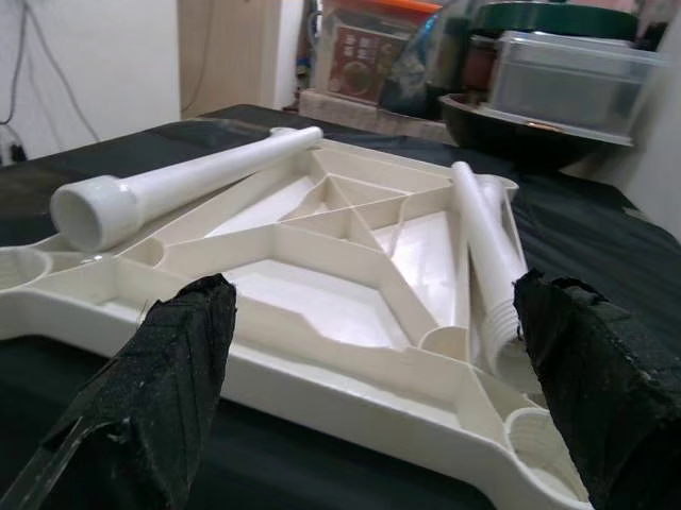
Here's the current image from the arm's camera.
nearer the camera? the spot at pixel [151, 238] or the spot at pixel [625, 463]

The spot at pixel [625, 463].

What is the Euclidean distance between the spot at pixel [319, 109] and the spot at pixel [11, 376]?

117.4 centimetres.

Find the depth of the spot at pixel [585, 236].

57.8 centimetres.

